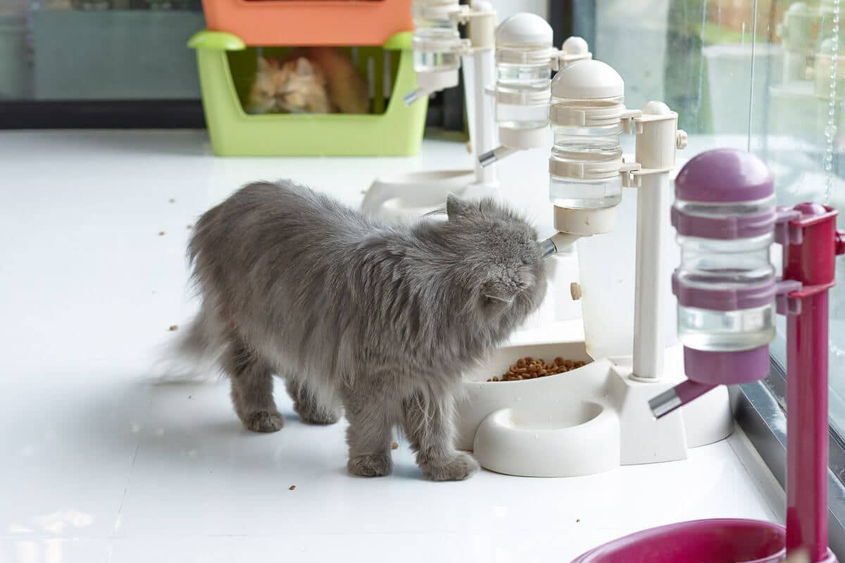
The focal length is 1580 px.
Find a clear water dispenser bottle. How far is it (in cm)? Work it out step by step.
Pixel: (586, 138)
Endpoints: (577, 231), (589, 60)
Span in pixels = √((589 − 577)² + (231 − 60)²) = 171 px
Physical span ≈ 17.4 cm
Distance from the camera = focal length × physical span ÷ span in pixels = 1580 × 17.4 ÷ 171 = 160.8 cm
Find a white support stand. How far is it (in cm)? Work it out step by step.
Pixel: (651, 233)
Endpoints: (646, 380), (655, 104)
Span in pixels = √((655 − 646)² + (380 − 104)²) = 276 px
Physical span ≈ 29.0 cm
Distance from the camera = focal length × physical span ÷ span in pixels = 1580 × 29.0 ÷ 276 = 166.0 cm
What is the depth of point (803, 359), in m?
1.258
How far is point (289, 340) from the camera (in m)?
1.695
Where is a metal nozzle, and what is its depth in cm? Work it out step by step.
Pixel: (677, 397)
Endpoints: (651, 409), (710, 383)
Span in pixels = √((710 − 651)² + (409 − 383)²) = 64 px
Physical span ≈ 5.0 cm
Distance from the camera = focal length × physical span ÷ span in pixels = 1580 × 5.0 ÷ 64 = 123.4 cm
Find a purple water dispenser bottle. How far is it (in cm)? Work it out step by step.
Pixel: (723, 274)
Endpoints: (715, 385), (728, 149)
Span in pixels = √((728 − 715)² + (385 − 149)²) = 236 px
Physical span ≈ 18.1 cm
Distance from the camera = focal length × physical span ÷ span in pixels = 1580 × 18.1 ÷ 236 = 121.2 cm
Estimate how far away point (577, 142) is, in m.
1.657
